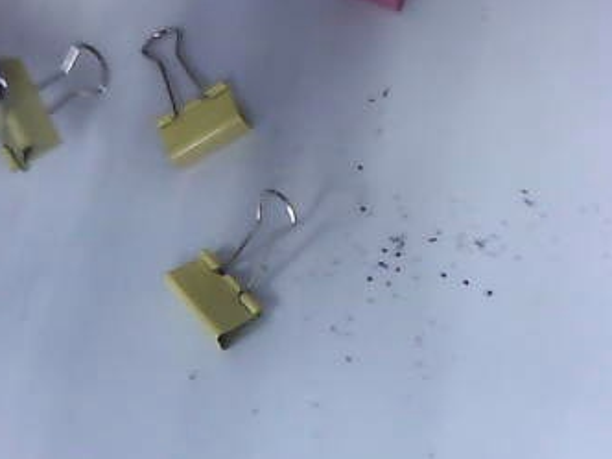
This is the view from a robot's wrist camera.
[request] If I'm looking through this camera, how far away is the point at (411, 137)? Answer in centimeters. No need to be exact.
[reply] It's roughly 24 centimeters from the lens.
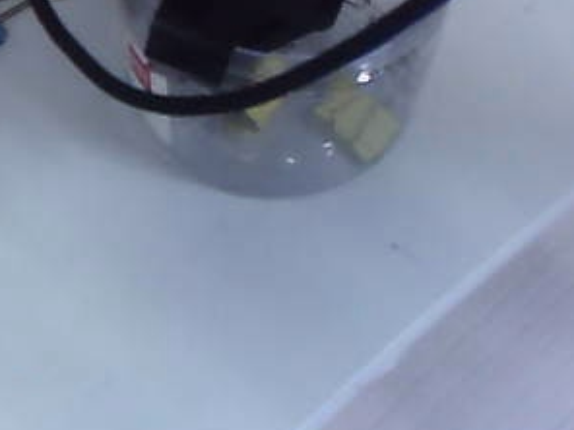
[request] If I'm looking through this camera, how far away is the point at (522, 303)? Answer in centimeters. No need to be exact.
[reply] It's roughly 34 centimeters from the lens.
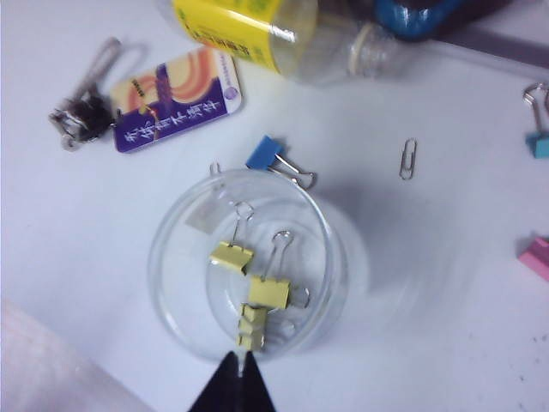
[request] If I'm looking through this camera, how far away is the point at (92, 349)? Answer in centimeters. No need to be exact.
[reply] It's roughly 28 centimeters from the lens.
